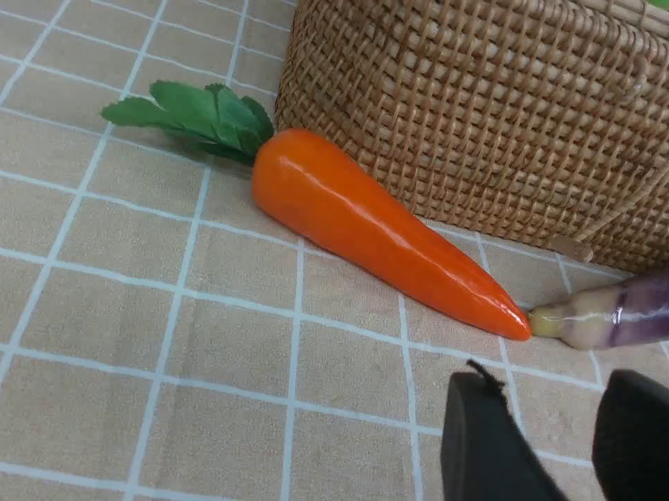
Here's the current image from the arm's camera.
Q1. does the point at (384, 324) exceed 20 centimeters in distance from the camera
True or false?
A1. true

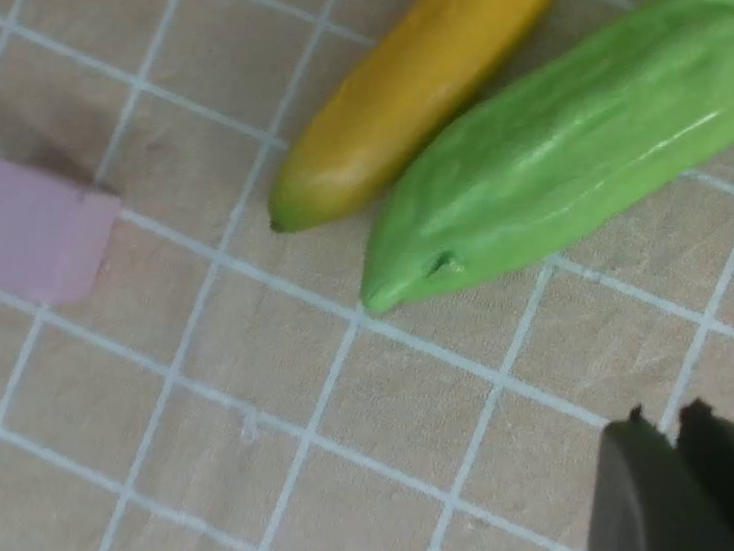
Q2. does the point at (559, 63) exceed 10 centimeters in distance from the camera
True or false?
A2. true

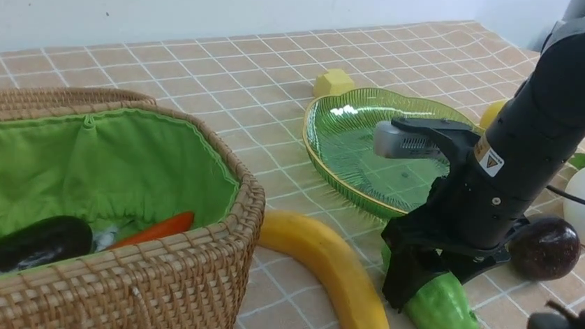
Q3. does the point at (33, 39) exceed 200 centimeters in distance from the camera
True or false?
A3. false

